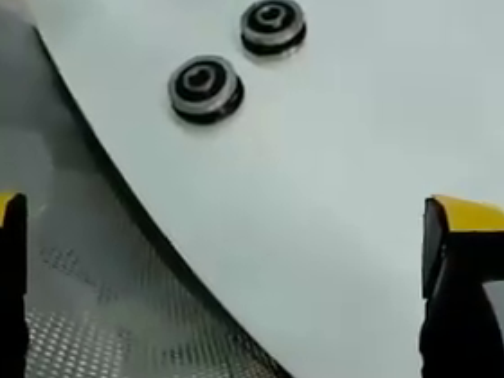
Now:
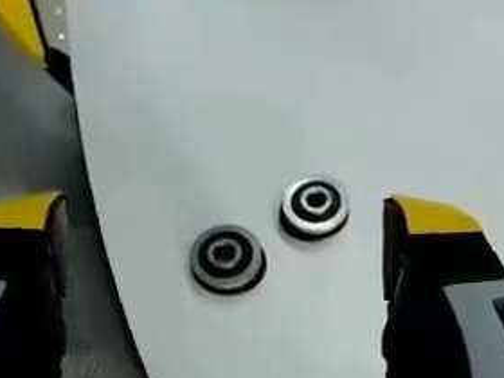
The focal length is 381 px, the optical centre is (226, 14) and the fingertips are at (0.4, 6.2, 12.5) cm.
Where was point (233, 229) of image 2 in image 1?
[202, 59]
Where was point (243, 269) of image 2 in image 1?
[219, 89]
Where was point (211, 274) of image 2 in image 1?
[190, 101]
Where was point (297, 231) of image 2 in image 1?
[259, 46]
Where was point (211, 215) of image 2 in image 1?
[178, 57]
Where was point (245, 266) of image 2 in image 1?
[221, 86]
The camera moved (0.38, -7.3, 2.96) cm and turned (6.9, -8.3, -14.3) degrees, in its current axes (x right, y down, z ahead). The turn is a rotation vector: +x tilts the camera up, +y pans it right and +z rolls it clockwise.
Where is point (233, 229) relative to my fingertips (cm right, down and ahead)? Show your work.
Same point in image 1: (202, 59)
Lens distortion: too large to triangulate
Depth by eye ≈ 20.0 cm
Right of the camera ≈ 0.4 cm
Down from the camera ≈ 12.8 cm
Offset = (right, down, depth) − fingertips = (0.4, 12.8, 20.0) − (0.4, 6.2, 12.5) = (0.0, 6.6, 7.5) cm
If I closed now, would that point be between the fingertips? no
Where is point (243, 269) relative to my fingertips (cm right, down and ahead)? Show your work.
Same point in image 1: (219, 89)
Lens distortion: too large to triangulate
Depth by eye ≈ 17.6 cm
Right of the camera ≈ 1.0 cm
Down from the camera ≈ 14.1 cm
Offset = (right, down, depth) − fingertips = (1.0, 14.1, 17.6) − (0.4, 6.2, 12.5) = (0.6, 7.9, 5.1) cm
If I closed now, would that point be between the fingertips? no
